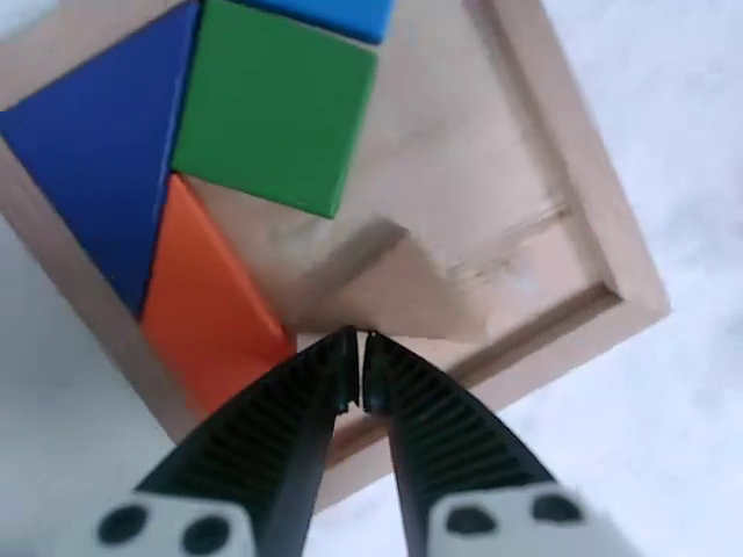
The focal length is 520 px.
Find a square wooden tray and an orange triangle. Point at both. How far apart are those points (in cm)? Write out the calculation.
Square wooden tray: at (581, 232), depth ≈ 12.8 cm
Orange triangle: at (210, 315), depth ≈ 11.6 cm
Difference across the image ≈ 8.9 cm
Depth difference = 12.8 - 11.6 = 1.2 cm
Straight-line distance = √(difference across the image² + depth difference²) = √(8.9² + 1.2²) = 9.0 cm
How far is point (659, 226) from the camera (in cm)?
13.3
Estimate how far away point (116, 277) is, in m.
0.113
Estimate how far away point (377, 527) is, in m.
0.140
